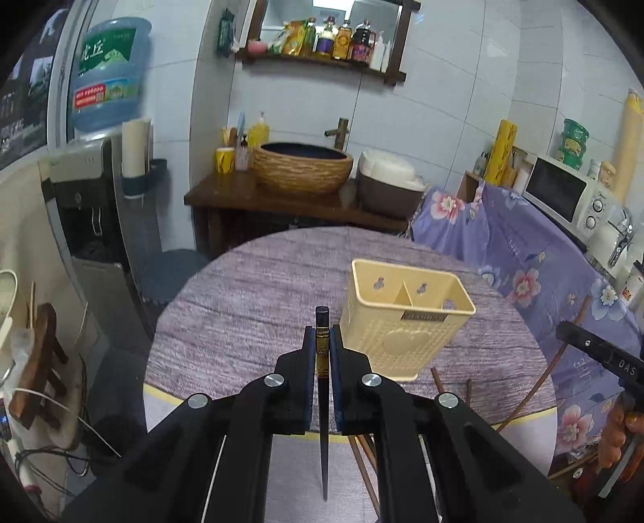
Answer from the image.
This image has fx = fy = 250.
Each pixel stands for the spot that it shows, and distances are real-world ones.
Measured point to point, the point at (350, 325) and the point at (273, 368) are 136 millimeters apart.
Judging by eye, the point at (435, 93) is 895 millimeters from the camera.
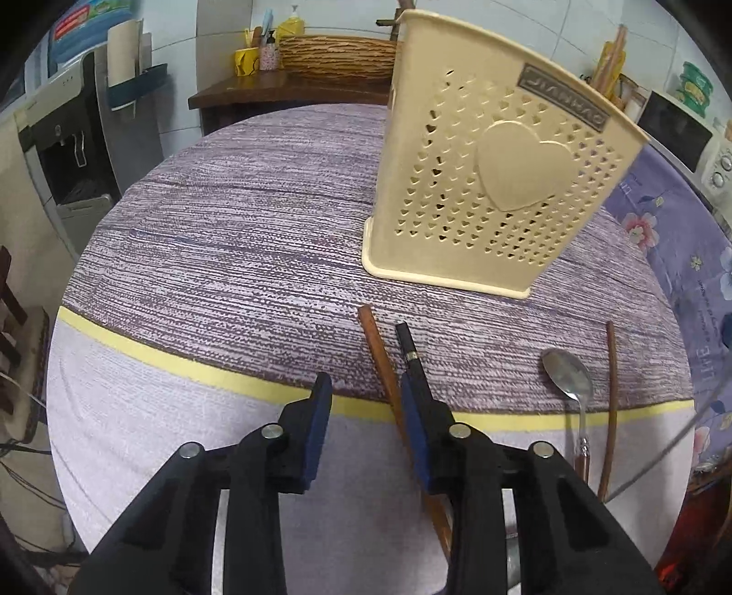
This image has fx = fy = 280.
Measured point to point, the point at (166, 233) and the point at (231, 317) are 108 millimeters apart.
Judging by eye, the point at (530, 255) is 158 millimeters from the camera.
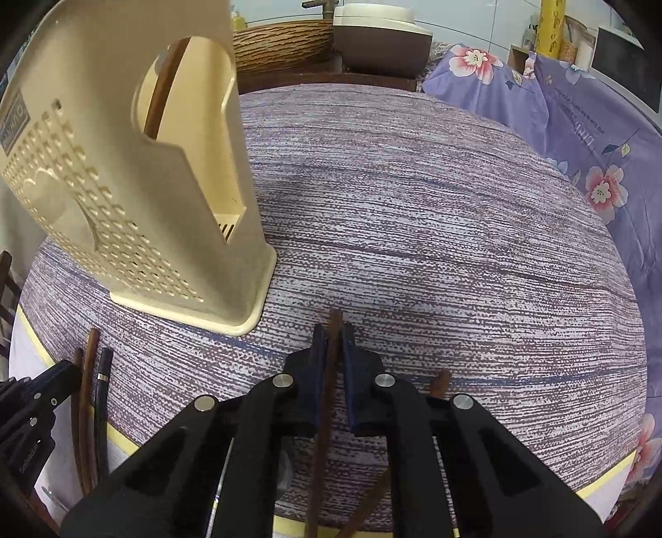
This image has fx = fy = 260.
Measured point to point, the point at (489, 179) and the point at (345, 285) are 188 millimeters apart.
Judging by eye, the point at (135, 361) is 116 millimeters from the camera.
